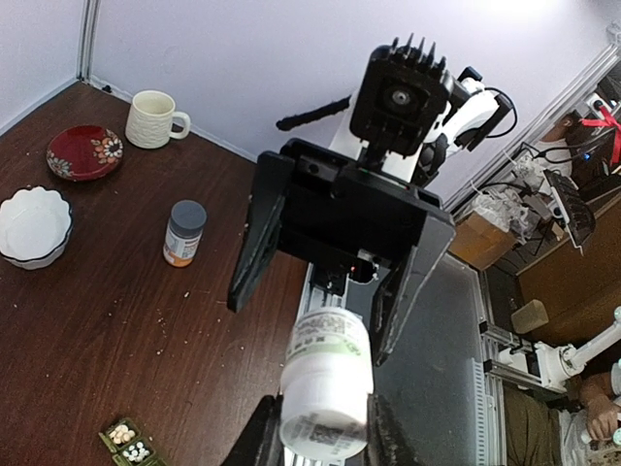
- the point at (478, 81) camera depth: 39.8 centimetres
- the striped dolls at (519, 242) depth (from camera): Not in this picture
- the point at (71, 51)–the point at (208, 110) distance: 40.4 centimetres
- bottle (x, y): (325, 388)
